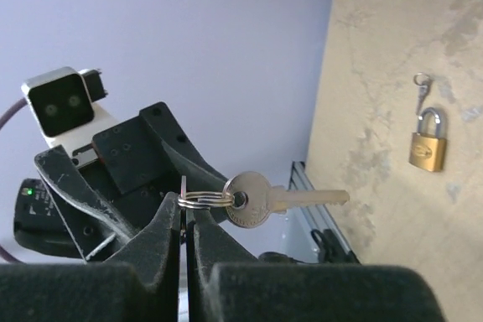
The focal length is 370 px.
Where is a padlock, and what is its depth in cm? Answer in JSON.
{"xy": [428, 143], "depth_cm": 33.7}
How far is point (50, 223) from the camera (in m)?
0.307
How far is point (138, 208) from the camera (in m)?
0.251
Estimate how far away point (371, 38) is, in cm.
44.7
